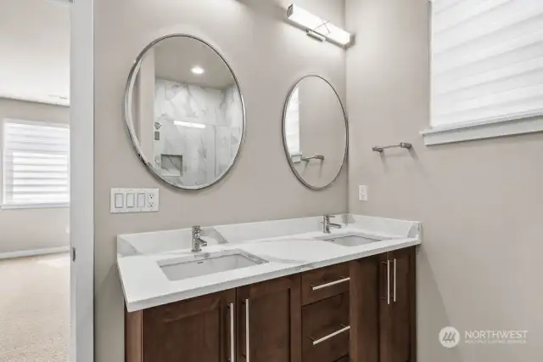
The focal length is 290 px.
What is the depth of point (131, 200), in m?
1.350
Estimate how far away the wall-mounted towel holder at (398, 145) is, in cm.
188.2
